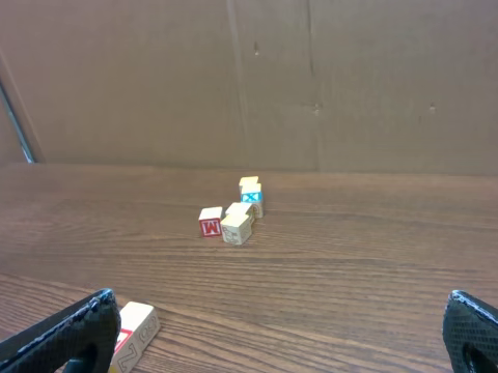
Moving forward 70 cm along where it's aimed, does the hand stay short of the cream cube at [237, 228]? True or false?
false
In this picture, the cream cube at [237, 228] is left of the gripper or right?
left
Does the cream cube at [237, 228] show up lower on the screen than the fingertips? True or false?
false
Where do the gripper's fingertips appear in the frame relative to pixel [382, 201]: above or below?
below
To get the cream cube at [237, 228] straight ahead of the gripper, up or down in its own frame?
down
